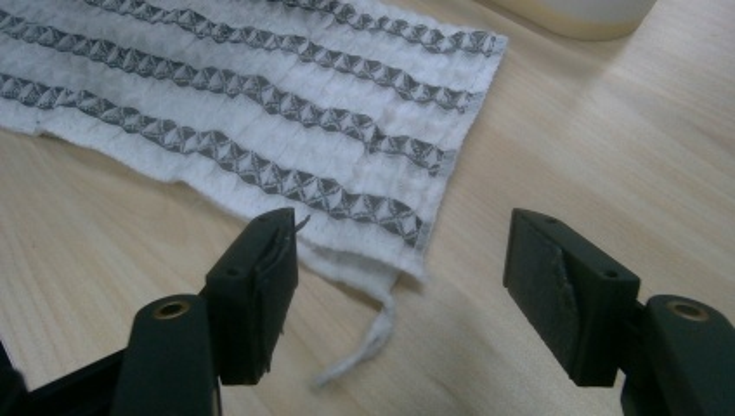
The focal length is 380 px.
Out of pixel (182, 195) and pixel (633, 70), the one further from the camera is pixel (633, 70).
The camera sees pixel (212, 66) at a depth of 7.1 in.
When pixel (96, 59) and pixel (286, 330) are compared by distance to the camera, the closer is pixel (286, 330).
The range from the camera to pixel (236, 188) is 5.7 in.
In camera coordinates, pixel (543, 141) has a depth of 6.3 in.
The Euclidean distance from pixel (633, 70) to pixel (182, 195) measures 8.4 in.
A string stretched from pixel (96, 59) to pixel (212, 66) would measure 2.5 in.
As the crow flies, pixel (236, 188) to pixel (543, 141) is 5.0 in.
